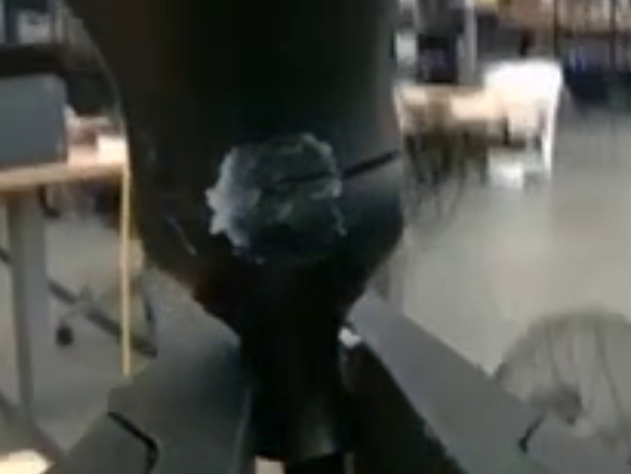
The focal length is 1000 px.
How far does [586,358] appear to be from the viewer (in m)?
1.805

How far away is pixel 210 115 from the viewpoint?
3.27 inches

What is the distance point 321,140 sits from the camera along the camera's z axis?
0.084 meters

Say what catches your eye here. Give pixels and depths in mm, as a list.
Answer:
- candle stick holder (244, 90): 82 mm

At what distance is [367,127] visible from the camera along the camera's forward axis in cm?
8.7

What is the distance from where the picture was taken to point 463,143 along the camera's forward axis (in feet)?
9.752

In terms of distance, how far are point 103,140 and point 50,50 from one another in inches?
11.53

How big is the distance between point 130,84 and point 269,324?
0.080ft

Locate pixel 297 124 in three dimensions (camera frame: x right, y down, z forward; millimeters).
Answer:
(-2, -10, 83)

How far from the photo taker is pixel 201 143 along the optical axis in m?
0.084

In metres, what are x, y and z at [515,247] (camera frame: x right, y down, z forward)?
(0.781, 0.032, 4.114)

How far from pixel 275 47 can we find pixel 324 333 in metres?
0.025

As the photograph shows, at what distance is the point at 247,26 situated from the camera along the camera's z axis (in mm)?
80

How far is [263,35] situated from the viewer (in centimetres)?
8.1
